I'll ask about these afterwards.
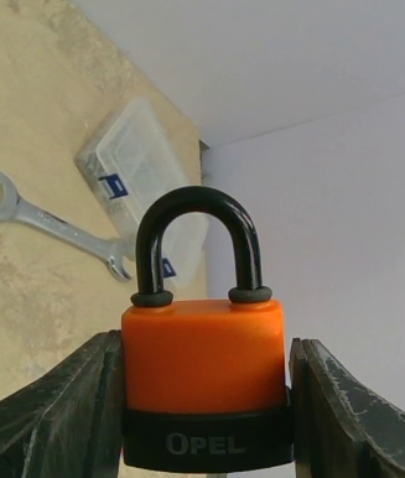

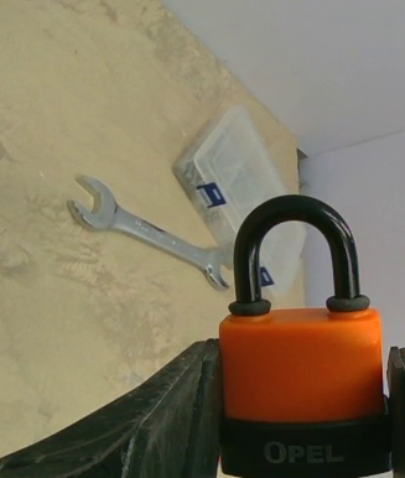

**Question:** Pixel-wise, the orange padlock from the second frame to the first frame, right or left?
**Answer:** Left.

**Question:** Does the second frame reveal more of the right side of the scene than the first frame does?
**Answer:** No.

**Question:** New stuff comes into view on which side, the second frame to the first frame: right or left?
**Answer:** Right.

